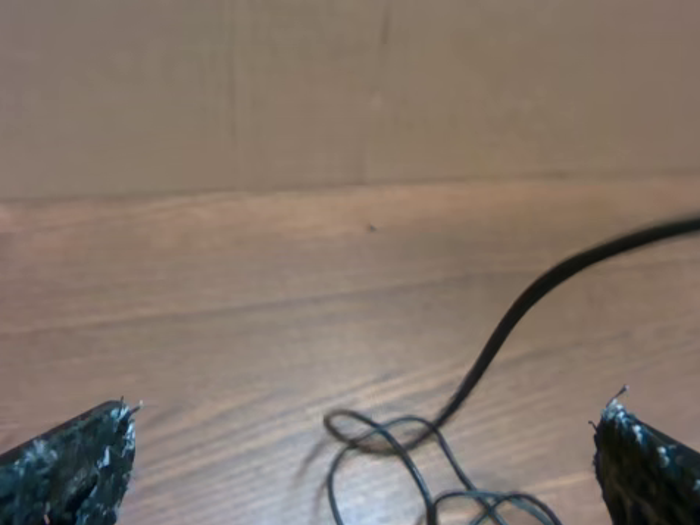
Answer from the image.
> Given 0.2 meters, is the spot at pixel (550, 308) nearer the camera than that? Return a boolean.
False
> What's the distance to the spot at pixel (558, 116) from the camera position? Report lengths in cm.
58.7 centimeters.
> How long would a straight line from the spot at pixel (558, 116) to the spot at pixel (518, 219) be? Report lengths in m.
0.139 meters.
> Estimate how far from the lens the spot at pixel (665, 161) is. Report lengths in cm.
69.5 centimeters.
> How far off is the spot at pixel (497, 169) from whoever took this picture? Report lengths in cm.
63.0 centimeters.
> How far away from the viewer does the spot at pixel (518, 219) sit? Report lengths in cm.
59.0 centimeters.
